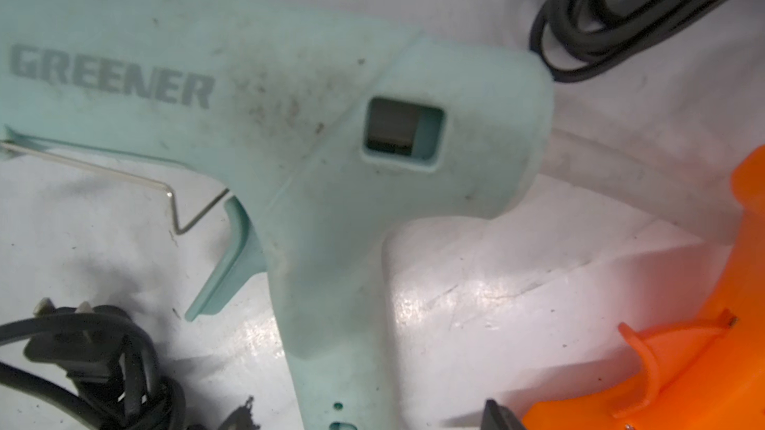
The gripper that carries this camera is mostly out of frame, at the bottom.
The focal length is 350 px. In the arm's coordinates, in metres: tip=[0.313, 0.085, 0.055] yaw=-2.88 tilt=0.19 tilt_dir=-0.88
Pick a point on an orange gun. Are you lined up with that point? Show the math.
Orange gun: at (726, 401)
Spot straight below the gripper: (377, 385)
Offset right in the image: about 0.103 m
Offset up in the image: about 0.000 m
Image right, in the arm's axes = (cos(yaw), sin(yaw)) = (cos(-2.88), sin(-2.88)) = (-0.966, -0.259)
Image up, in the arm's axes = (-sin(yaw), cos(yaw)) = (0.259, -0.966)
Move = offset right * image right + offset up * image up = 0.103 * (-0.966, -0.259) + 0.000 * (0.259, -0.966) = (-0.099, -0.027) m
Target = tip + move = (0.313, 0.085) + (-0.099, -0.027) = (0.214, 0.058) m
Distance to move = sqrt((-0.099)^2 + (-0.027)^2) = 0.103 m
Lined up (within 0.02 m)? 0.103 >= 0.02, so no
